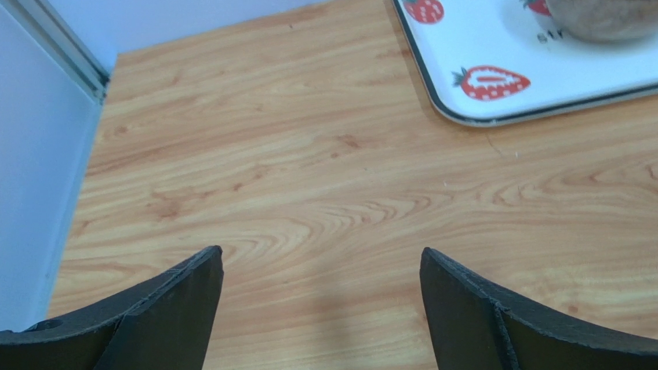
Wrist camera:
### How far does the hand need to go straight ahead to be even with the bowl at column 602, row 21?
Still 248 millimetres.

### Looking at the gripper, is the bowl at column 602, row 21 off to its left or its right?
I'm going with right.

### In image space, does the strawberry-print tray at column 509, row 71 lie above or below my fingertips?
The strawberry-print tray at column 509, row 71 appears above the fingertips in the photo.

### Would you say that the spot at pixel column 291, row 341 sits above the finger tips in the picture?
No.

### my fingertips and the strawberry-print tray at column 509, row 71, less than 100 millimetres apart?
no

